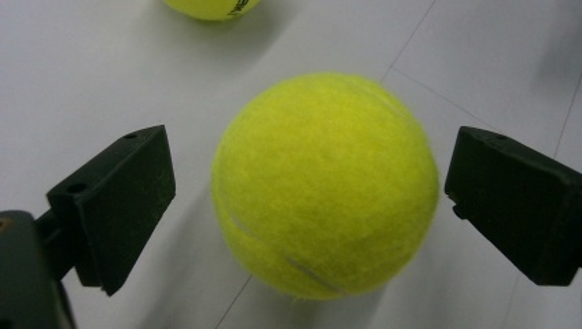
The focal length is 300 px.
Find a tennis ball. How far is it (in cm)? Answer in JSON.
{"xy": [326, 180], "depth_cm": 6.2}
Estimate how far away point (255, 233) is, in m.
0.068
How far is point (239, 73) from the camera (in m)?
0.146
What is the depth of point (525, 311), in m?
0.118
